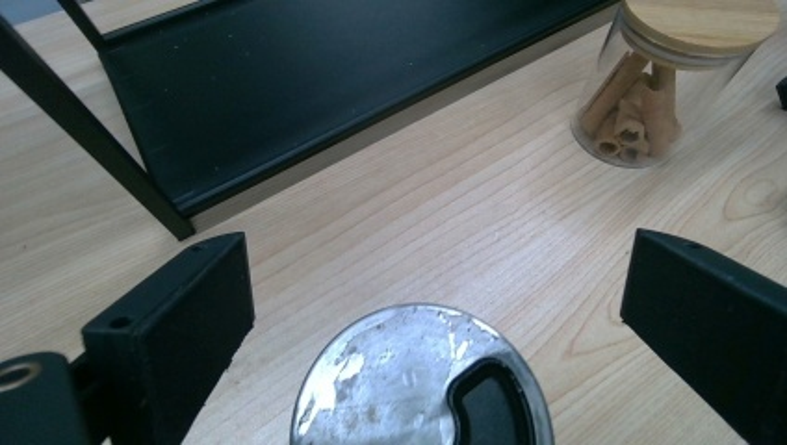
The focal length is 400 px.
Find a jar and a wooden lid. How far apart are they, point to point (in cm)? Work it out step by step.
Jar: at (678, 47), depth ≈ 16.7 cm
Wooden lid: at (706, 26), depth ≈ 16.8 cm
Difference across the image ≈ 1.5 cm
Depth difference = 16.8 − 16.7 = 0.1 cm
Distance = √(difference across the image² + depth difference²) = √(1.5² + 0.1²) = 1.5 cm
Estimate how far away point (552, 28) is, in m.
0.287
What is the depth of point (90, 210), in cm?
22.6
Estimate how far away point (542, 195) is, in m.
0.221
